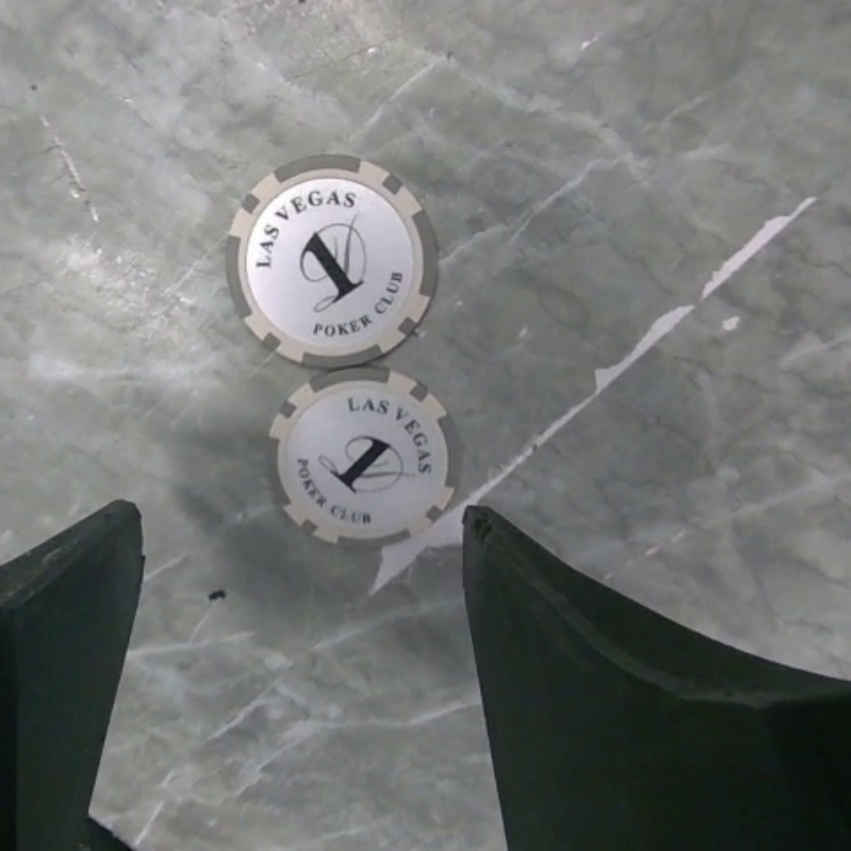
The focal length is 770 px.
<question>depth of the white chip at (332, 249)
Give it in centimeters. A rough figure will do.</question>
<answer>It's about 15 centimeters away.</answer>
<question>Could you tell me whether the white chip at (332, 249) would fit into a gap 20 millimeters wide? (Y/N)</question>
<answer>N</answer>
